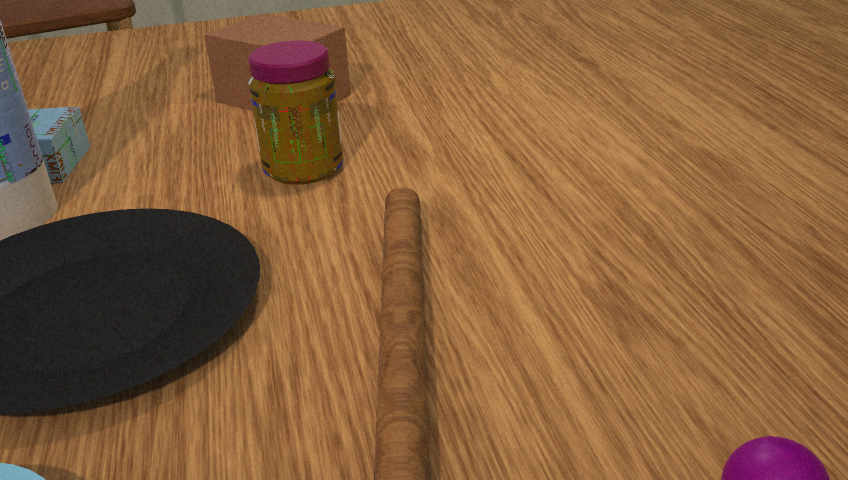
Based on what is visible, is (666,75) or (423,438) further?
(666,75)

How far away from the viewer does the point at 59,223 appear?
592mm

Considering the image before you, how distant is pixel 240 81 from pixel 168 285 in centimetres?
31.0

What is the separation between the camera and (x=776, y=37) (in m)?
0.910

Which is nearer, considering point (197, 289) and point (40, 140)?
point (197, 289)

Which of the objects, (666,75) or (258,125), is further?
(666,75)

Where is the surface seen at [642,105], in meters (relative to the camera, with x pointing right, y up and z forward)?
(0.199, 0.123, 0.764)

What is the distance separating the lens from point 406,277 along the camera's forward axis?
1.613ft

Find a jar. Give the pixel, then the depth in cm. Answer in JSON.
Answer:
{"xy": [295, 111], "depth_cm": 62.2}

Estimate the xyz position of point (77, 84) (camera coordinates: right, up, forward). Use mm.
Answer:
(-366, 164, 887)

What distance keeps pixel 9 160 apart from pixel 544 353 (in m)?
0.395

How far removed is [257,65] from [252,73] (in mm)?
12

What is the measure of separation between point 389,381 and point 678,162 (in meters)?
0.354

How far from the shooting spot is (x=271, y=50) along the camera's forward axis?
2.091 feet

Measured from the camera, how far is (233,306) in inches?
19.48

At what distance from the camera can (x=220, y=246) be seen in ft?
1.832

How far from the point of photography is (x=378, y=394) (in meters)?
0.415

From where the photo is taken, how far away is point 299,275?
1.790 feet
